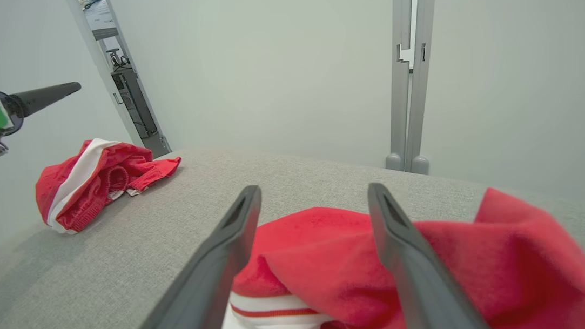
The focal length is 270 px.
Q1. For the spot at pixel (123, 254) and the spot at pixel (291, 239), how much farther from the camera is the first? Roughly is fine.
A1. ~10 cm

Q2. What is the distance between the camera and the spot at pixel (174, 102)? Roughly is fine.
A2. ~105 cm

Q3. Tell me how far it is between the spot at pixel (73, 73) and the spot at pixel (123, 254). Roughly is fine.
A3. ~71 cm

Q4. The spot at pixel (73, 73) further away than the spot at pixel (343, 317)?
A4. yes

Q5. Depth of the spot at pixel (101, 317) from the viewer? Roughly is fine.
A5. ~24 cm

Q6. Work out how far the spot at pixel (55, 46) is from the camera's viewpoint. Roughly is fine.
A6. ~71 cm

